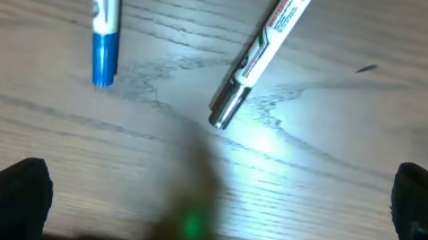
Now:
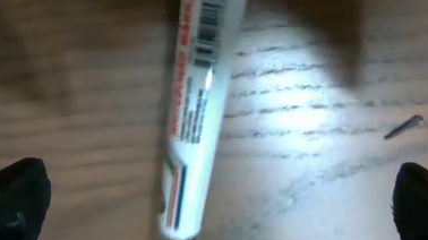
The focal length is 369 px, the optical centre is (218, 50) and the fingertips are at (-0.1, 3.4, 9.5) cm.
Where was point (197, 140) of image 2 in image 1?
[280, 31]
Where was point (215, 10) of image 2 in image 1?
out of view
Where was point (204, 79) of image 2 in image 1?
[297, 3]
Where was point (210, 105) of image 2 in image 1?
[293, 16]
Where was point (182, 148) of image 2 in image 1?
[271, 33]
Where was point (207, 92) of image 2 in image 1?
[295, 9]
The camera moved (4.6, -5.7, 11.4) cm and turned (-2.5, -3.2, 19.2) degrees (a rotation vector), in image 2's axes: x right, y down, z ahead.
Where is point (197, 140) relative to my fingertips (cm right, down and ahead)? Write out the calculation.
Same point in image 1: (280, 31)
Lens distortion: small
Without the rotation = (280, 31) rotated by (2.5, 3.2, -19.2) degrees = (289, -8)
Parallax in y = -8 - 140 = -148 px
Pixels from centre = -8 - 50 = -58 px
Depth = (focal length × move down - pixels from centre × move ahead) / parallax = (369 × (-5.7) - (-58) × 11.4) / (-148) = (-2103.3 - (-661.2)) / (-148) = -1442.1 / (-148) = 9.7 cm
Right of the camera = (x - centre x) × depth / focal length = (197 - 218) × 9.7 / 369 = -0.6 cm
Down from the camera = (y - centre y) × depth / focal length = (140 - 50) × 9.7 / 369 = 2.4 cm
From the fingertips = (right, down, depth) - fingertips = (-0.6, 2.4, 9.7) - (-0.1, 3.4, 9.5) = (-0.5, -1.0, 0.2) cm
If I closed now, would that point be between the fingertips? maybe
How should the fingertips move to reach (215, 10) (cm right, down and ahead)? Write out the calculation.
Same point in image 1: out of view, so can't triangulate
Estimated depth ≈ 8.1 cm
Right of the camera = (x - centre x) × depth / focal length = (215 - 218) × 8.1 / 369 = -0.1 cm
Down from the camera = (y - centre y) × depth / focal length = (10 - 50) × 8.1 / 369 = -0.9 cm
From the fingertips = (right, down, depth) - fingertips = (-0.1, -0.9, 8.1) - (-0.1, 3.4, 9.5) = (0.0, -4.3, -1.4) cm
If I closed now, would that point be between the fingertips? no
